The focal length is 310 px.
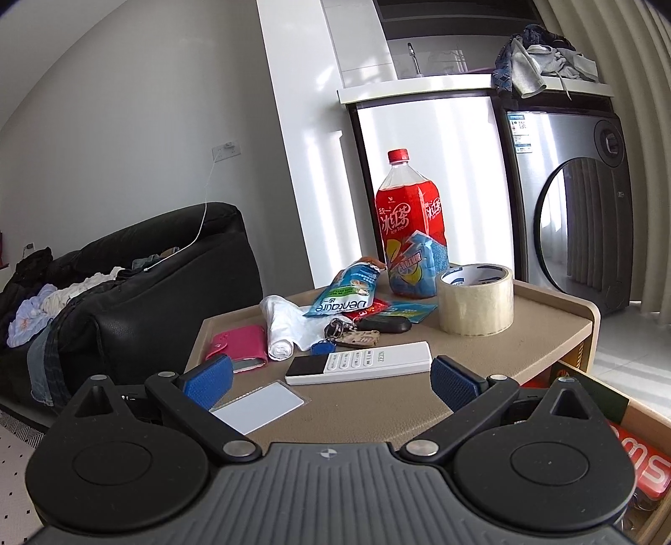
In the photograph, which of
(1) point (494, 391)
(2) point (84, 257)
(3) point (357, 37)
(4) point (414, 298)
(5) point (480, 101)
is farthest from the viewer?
(2) point (84, 257)

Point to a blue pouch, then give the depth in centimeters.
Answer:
(346, 293), 46.8 centimeters

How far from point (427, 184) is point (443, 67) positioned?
54.76 inches

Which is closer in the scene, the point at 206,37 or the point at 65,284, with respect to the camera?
the point at 206,37

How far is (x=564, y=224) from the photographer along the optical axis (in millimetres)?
840

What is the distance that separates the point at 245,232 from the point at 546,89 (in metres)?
1.503

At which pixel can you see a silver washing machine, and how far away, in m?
[575, 201], 0.812 m

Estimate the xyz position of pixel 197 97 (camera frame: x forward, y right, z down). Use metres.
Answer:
(1.485, -0.785, -1.067)

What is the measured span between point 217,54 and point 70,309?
156.7 cm

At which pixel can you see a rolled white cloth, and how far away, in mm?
(281, 331), 360 mm

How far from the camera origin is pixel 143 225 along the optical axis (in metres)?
1.466

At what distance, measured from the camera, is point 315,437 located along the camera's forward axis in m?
0.212

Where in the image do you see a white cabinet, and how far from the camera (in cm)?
(469, 188), 90.9 cm

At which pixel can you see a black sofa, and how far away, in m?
(139, 293), 0.755 m

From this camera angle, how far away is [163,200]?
5.533 ft

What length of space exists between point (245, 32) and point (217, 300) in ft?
4.993

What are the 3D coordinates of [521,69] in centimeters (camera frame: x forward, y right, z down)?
(71.4, 62.7, -69.7)

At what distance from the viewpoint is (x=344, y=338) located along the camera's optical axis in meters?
0.355

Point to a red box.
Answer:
[642, 465]

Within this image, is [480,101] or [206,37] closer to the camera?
[480,101]

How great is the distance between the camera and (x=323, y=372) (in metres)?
0.281

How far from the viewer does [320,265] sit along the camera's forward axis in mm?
1180

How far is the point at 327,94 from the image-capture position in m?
0.988
